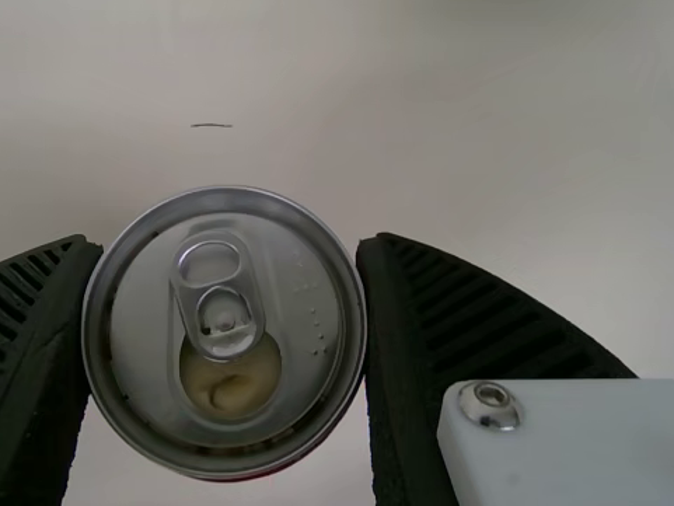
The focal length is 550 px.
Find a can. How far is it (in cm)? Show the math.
Location: (299, 292)
Opposite edges: (223, 187), (223, 481)
Size in the image = 481 - 187 = 294 px
Real size ≈ 5.7 cm
Distance = focal length * real size / size in the image = 550 * 5.7 / 294 = 10.7 cm
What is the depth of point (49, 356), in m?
0.09
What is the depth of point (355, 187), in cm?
31.8
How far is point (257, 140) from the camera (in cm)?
31.9
